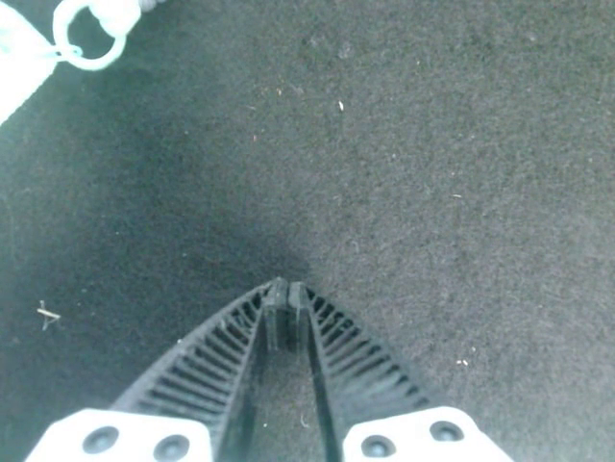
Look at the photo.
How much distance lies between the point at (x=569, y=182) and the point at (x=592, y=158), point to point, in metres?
About 0.012 metres.
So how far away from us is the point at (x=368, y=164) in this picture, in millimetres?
160 millimetres or so.
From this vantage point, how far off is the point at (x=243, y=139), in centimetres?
Estimated at 16.3 centimetres.
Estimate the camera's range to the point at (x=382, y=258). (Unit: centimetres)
Estimated at 15.6 centimetres.
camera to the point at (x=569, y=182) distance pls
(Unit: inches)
The depth is 6.2 inches.
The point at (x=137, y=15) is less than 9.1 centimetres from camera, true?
no
